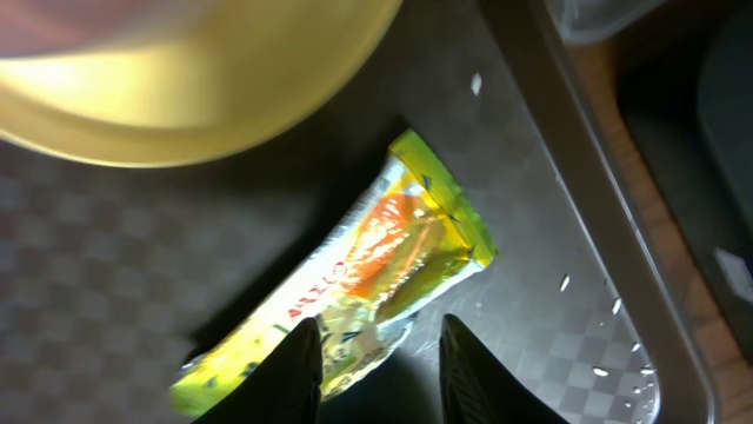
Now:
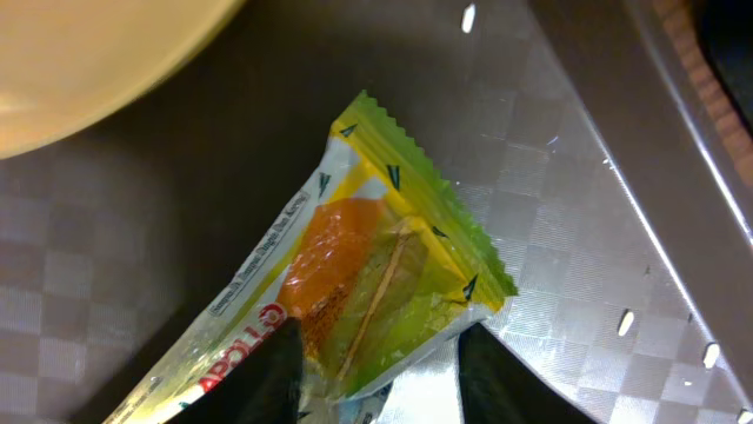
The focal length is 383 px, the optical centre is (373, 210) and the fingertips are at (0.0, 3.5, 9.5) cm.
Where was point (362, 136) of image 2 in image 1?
[410, 158]
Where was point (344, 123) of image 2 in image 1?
[399, 150]
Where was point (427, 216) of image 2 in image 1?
[446, 207]
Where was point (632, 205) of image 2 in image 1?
[572, 208]
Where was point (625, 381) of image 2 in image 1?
[563, 321]
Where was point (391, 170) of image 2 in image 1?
[426, 179]
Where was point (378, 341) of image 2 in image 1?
[409, 284]
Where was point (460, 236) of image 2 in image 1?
[466, 221]
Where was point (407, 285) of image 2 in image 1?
[435, 248]
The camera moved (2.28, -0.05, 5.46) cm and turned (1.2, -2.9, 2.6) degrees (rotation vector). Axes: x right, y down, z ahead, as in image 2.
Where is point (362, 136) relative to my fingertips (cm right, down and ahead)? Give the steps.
Match in image 1: (410, 158)
Lens distortion: small
Corrected for the turn = (410, 158) rotated by (-1.2, 2.9, -2.6) degrees = (427, 164)
Shift in x = 427 - 362 = 65 px
Pixels from centre = 427 - 373 = 54 px
Depth = (focal length × move right - pixels from centre × move ahead) / shift = (383 × 2.28 - 54 × 5.46) / 65 = (873.24 - 294.84) / 65 = 578.4 / 65 = 8.9 cm
Right of the camera = (x - centre x) × depth / focal length = (362 - 373) × 8.9 / 383 = -0.3 cm
Down from the camera = (y - centre y) × depth / focal length = (136 - 210) × 8.9 / 383 = -1.7 cm
Offset = (right, down, depth) - fingertips = (-0.3, -1.7, 8.9) - (0.0, 3.5, 9.5) = (-0.3, -5.2, -0.6) cm
Is that point where the fingertips would close? no
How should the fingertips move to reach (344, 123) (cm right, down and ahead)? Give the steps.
Match in image 1: (399, 150)
Lens distortion: small
Corrected for the turn = (399, 150) rotated by (-1.2, 2.9, -2.6) degrees = (416, 156)
Shift in x = 416 - 344 = 72 px
Pixels from centre = 416 - 373 = 43 px
Depth = (focal length × move right - pixels from centre × move ahead) / shift = (383 × 2.28 - 43 × 5.46) / 72 = (873.24 - 234.78) / 72 = 638.46 / 72 = 8.9 cm
Right of the camera = (x - centre x) × depth / focal length = (344 - 373) × 8.9 / 383 = -0.7 cm
Down from the camera = (y - centre y) × depth / focal length = (123 - 210) × 8.9 / 383 = -2.0 cm
Offset = (right, down, depth) - fingertips = (-0.7, -2.0, 8.9) - (0.0, 3.5, 9.5) = (-0.7, -5.5, -0.6) cm
Is that point where the fingertips would close? no
